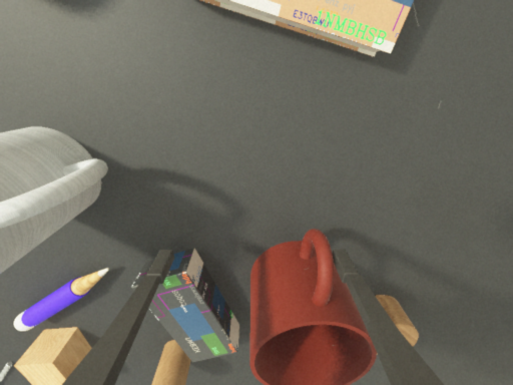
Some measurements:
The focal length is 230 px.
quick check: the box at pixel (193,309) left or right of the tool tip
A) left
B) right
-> A)
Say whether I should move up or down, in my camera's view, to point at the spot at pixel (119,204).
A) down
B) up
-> B)
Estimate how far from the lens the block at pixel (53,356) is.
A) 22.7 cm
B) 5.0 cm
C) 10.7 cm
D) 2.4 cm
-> A)
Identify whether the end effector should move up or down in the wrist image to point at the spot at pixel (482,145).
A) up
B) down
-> A)
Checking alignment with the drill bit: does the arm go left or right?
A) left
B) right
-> A)
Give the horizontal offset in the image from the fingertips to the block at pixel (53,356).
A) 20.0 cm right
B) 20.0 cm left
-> B)
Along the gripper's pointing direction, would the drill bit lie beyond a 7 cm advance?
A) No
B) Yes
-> A)
